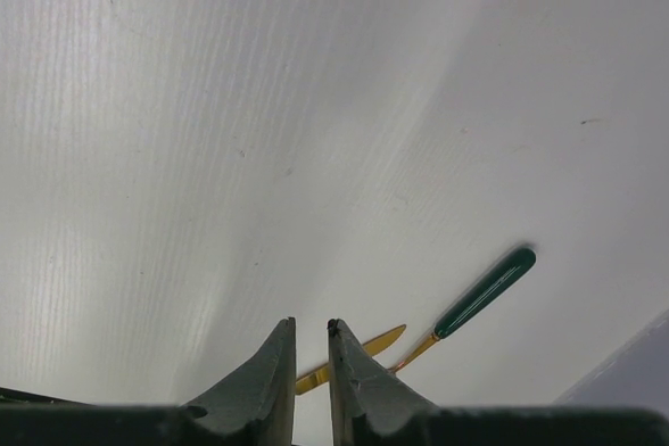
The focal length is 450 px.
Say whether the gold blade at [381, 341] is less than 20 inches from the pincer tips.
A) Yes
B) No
A)
